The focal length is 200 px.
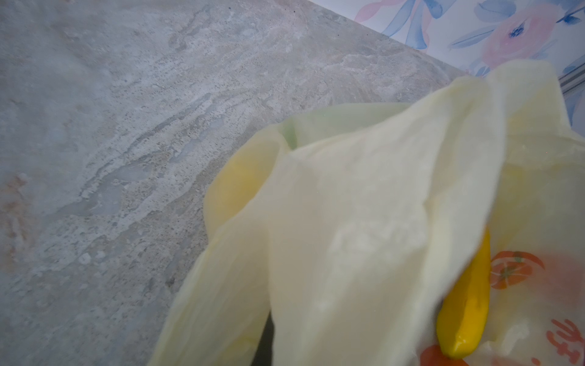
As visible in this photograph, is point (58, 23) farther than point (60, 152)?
Yes

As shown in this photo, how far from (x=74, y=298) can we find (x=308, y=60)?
1.051ft

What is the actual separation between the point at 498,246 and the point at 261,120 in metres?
0.267

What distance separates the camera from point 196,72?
213 mm

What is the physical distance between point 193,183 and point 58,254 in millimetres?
85

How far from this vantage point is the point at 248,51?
0.832 feet

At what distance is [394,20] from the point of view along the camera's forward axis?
41.9 centimetres

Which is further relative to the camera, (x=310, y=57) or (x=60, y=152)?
(x=310, y=57)

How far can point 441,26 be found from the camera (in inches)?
17.01

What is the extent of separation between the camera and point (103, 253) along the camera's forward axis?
0.129 metres

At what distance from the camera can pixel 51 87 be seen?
0.159 meters

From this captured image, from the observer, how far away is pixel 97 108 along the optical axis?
164 mm

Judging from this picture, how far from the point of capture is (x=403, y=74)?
36.8 cm

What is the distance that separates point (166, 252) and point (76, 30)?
213mm

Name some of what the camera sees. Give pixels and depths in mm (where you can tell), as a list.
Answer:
- bag (364, 221)
- banana (465, 316): 166 mm

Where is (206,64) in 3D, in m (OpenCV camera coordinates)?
(-0.089, -0.123, 0.222)

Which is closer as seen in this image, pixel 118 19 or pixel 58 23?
pixel 58 23

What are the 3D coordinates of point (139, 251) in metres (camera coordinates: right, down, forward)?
(-0.099, 0.040, 0.135)
